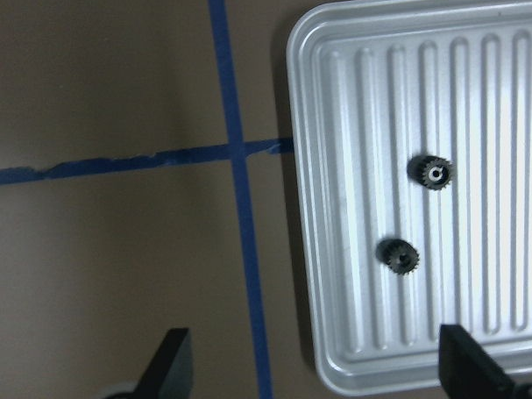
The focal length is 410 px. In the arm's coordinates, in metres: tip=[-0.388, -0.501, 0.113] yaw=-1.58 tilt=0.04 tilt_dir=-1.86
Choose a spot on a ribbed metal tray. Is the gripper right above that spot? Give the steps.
Ribbed metal tray: at (443, 74)
Going straight down, the gripper lands at: (292, 251)
Gap right in the picture ≈ 0.098 m
Gap up in the picture ≈ 0.115 m
Picture right, in the arm's axes = (cos(yaw), sin(yaw)) = (cos(-1.58), sin(-1.58)) = (-0.009, -1.000)
Picture up, in the arm's axes = (-sin(yaw), cos(yaw)) = (1.000, -0.009)
Move = gap right × picture right + gap up × picture up = 0.098 × (-0.009, -1.000) + 0.115 × (1.000, -0.009) = (0.114, -0.099) m
Goal = tip + move = (-0.388, -0.501) + (0.114, -0.099) = (-0.274, -0.600) m
Length of the move = √(0.114² + (-0.099)²) = 0.151 m
Lined up (within 0.02 m)? 0.151 ≥ 0.02, so no
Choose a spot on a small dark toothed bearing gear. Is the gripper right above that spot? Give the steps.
Small dark toothed bearing gear: at (400, 254)
Going straight down, the gripper lands at: (292, 251)
Gap right in the picture ≈ 0.070 m
Gap up in the picture ≈ -0.001 m
Picture right, in the arm's axes = (cos(yaw), sin(yaw)) = (cos(-1.58), sin(-1.58)) = (-0.009, -1.000)
Picture up, in the arm's axes = (-sin(yaw), cos(yaw)) = (1.000, -0.009)
Move = gap right × picture right + gap up × picture up = 0.070 × (-0.009, -1.000) + (-0.001) × (1.000, -0.009) = (-0.002, -0.070) m
Goal = tip + move = (-0.388, -0.501) + (-0.002, -0.070) = (-0.390, -0.571) m
Length of the move = √((-0.002)² + (-0.070)²) = 0.070 m
Lined up (within 0.02 m)? 0.070 ≥ 0.02, so no
